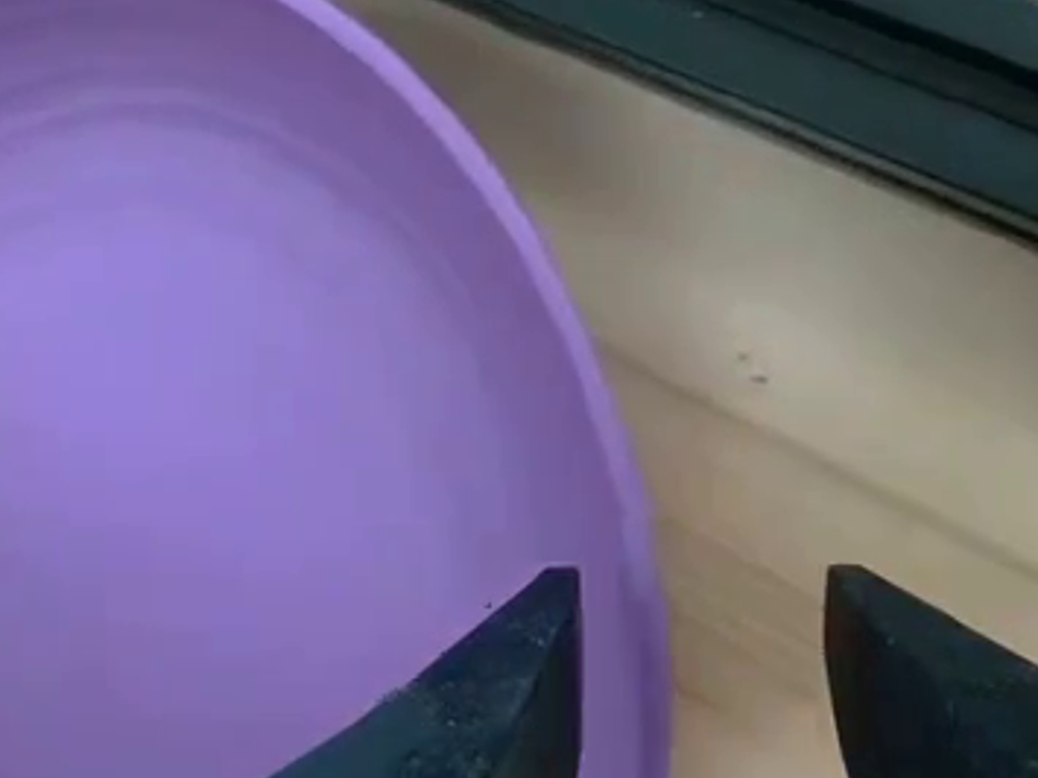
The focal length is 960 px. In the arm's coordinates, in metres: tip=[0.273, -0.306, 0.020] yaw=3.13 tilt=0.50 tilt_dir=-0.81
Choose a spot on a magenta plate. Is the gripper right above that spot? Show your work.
Magenta plate: pixel (159, 428)
Going straight down, the gripper lands at: (756, 578)
Gap right in the image ≈ -0.094 m
Gap up in the image ≈ 0.020 m
Image right, in the arm's axes = (cos(yaw), sin(yaw)) = (cos(3.13), sin(3.13)) = (-1.000, 0.012)
Image up, in the arm's axes = (-sin(yaw), cos(yaw)) = (-0.012, -1.000)
Move = gap right * image right + gap up * image up = -0.094 * (-1.000, 0.012) + 0.020 * (-0.012, -1.000) = (0.094, -0.021) m
New position = tip + move = (0.273, -0.306) + (0.094, -0.021) = (0.367, -0.327) m
Length of the move = sqrt(0.094^2 + (-0.021)^2) = 0.096 m
Lined up (within 0.02 m)? 0.096 >= 0.02, so no
